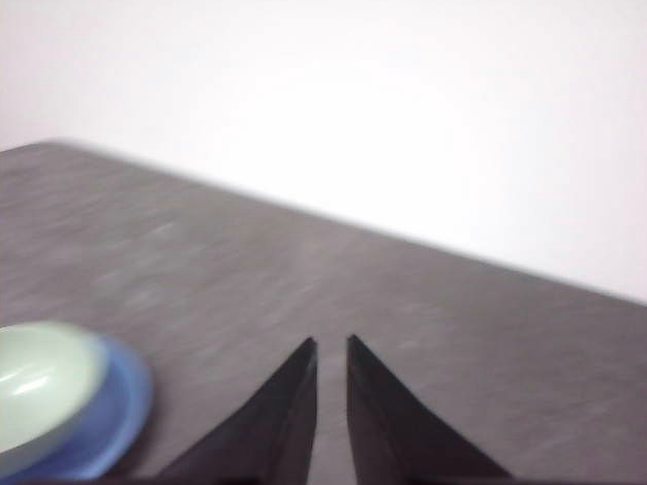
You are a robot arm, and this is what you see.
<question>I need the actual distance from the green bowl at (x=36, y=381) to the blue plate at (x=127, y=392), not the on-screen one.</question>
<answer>Around 7.4cm.</answer>
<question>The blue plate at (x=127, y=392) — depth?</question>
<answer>Around 42.2cm.</answer>
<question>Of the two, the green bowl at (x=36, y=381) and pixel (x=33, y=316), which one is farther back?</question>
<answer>Pixel (x=33, y=316).</answer>
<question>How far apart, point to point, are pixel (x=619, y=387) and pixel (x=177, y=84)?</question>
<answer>Around 81.0cm.</answer>
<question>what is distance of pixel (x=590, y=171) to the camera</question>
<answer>Around 65.6cm.</answer>
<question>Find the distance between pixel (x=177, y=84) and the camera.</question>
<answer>Around 83.9cm.</answer>
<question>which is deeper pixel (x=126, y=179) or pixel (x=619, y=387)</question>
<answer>Pixel (x=126, y=179).</answer>
